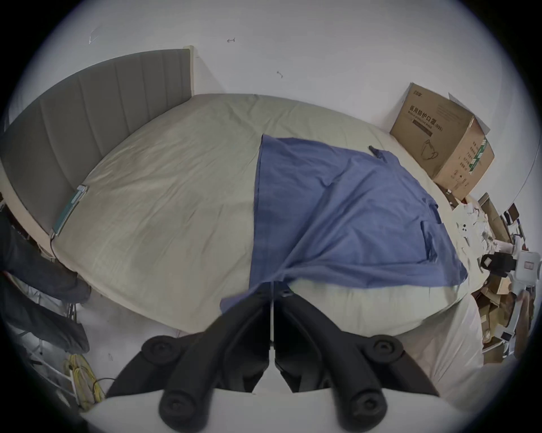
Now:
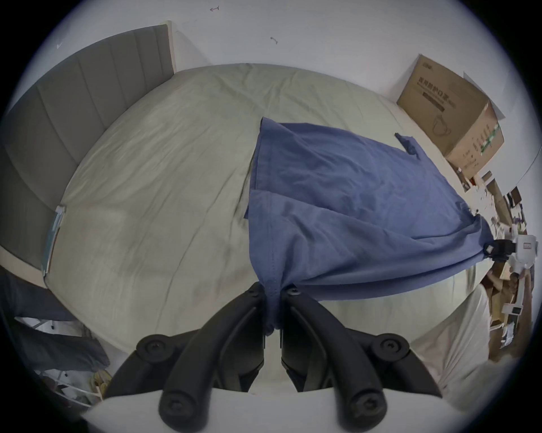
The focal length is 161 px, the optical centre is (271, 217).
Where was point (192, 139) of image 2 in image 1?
[203, 153]
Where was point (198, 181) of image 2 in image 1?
[205, 180]
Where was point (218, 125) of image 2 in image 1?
[224, 144]
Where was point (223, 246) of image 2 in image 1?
[216, 222]
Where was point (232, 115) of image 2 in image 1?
[236, 138]
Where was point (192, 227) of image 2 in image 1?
[196, 209]
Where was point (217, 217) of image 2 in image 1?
[215, 204]
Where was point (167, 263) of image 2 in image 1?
[172, 230]
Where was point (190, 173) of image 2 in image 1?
[199, 175]
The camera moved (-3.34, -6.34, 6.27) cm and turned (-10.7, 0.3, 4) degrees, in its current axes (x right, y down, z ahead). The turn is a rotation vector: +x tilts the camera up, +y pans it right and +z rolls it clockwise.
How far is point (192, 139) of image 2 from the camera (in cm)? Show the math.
In image 1: (203, 153)
Lens distortion: too large to triangulate
Depth by eye ≈ 25.6 cm
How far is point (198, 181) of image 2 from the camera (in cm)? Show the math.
In image 1: (205, 180)
Lens distortion: too large to triangulate
Depth by eye ≈ 21.4 cm
